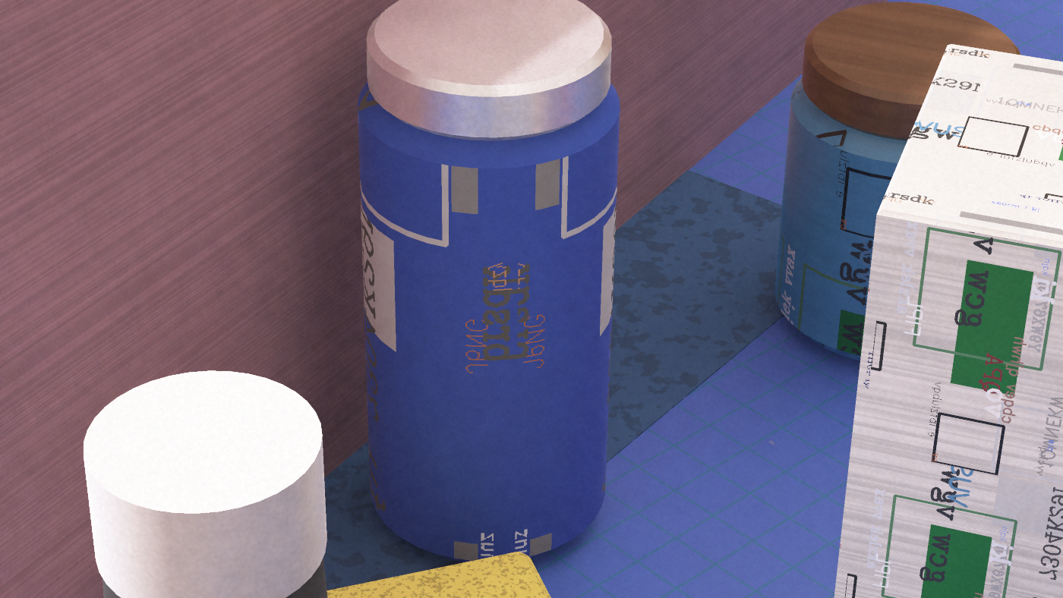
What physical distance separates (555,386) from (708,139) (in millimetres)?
240

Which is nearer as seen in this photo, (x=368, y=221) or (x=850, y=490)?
(x=850, y=490)

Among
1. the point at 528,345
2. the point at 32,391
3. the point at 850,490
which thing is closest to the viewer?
the point at 850,490

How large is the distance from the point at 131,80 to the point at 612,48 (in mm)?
234

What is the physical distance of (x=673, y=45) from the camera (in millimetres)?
769

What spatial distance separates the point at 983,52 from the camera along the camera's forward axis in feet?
1.44

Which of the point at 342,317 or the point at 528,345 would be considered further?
the point at 342,317

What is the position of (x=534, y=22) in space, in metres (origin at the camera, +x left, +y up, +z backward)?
(-0.001, 0.069, -0.576)

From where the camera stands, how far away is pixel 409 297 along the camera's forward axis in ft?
1.91

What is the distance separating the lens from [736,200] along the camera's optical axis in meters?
0.79

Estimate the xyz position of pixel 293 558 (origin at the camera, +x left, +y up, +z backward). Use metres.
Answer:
(0.030, -0.033, -0.293)

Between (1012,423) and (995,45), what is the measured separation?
303mm

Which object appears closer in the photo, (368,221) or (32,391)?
(32,391)

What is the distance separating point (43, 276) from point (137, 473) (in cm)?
24.7

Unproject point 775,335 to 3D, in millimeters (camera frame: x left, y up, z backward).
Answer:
(-76, -11, -726)

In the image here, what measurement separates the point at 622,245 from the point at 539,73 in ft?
0.72

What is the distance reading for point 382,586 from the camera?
1.889 ft

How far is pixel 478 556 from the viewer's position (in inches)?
24.47

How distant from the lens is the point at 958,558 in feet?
1.39

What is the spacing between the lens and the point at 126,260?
55.0cm

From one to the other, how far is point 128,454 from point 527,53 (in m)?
0.29

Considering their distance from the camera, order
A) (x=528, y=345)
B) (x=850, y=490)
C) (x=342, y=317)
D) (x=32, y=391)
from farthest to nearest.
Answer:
(x=342, y=317) → (x=528, y=345) → (x=32, y=391) → (x=850, y=490)

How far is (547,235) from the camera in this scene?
0.57 m
